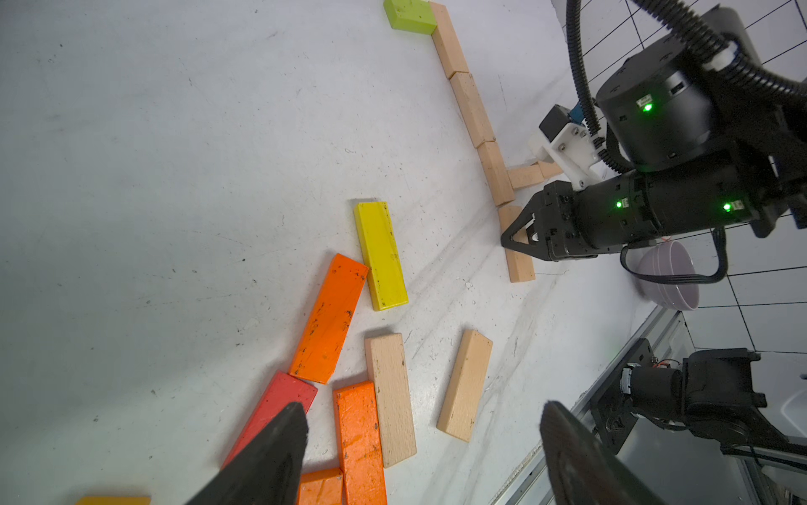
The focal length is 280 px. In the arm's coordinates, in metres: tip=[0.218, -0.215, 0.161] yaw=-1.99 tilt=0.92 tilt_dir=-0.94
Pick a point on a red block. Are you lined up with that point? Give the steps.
Red block: pixel (287, 390)
Going straight down, the gripper lands at: (317, 378)
Offset right in the image ≈ -0.019 m
Offset up in the image ≈ -0.006 m
Image right, in the arm's axes = (cos(yaw), sin(yaw)) = (cos(-1.99), sin(-1.99)) = (-0.407, -0.913)
Image up, in the arm's axes = (-sin(yaw), cos(yaw)) = (0.913, -0.407)
Move = offset right × image right + offset up × image up = -0.019 × (-0.407, -0.913) + (-0.006) × (0.913, -0.407) = (0.002, 0.020) m
New position = tip + move = (0.218, -0.215) + (0.002, 0.020) = (0.220, -0.195) m
Distance to move = √(0.002² + 0.020²) = 0.02010 m
Lined up (within 0.02 m)? 0.02010 ≥ 0.02, so no
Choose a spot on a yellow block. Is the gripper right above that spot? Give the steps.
Yellow block: pixel (374, 223)
Going straight down, the gripper lands at: (317, 378)
Offset right in the image ≈ 0.037 m
Offset up in the image ≈ 0.115 m
Image right, in the arm's axes = (cos(yaw), sin(yaw)) = (cos(-1.99), sin(-1.99)) = (-0.407, -0.913)
Image up, in the arm's axes = (-sin(yaw), cos(yaw)) = (0.913, -0.407)
Move = offset right × image right + offset up × image up = 0.037 × (-0.407, -0.913) + 0.115 × (0.913, -0.407) = (0.090, -0.081) m
New position = tip + move = (0.218, -0.215) + (0.090, -0.081) = (0.308, -0.296) m
Distance to move = √(0.090² + (-0.081)²) = 0.121 m
Lined up (within 0.02 m)? 0.121 ≥ 0.02, so no
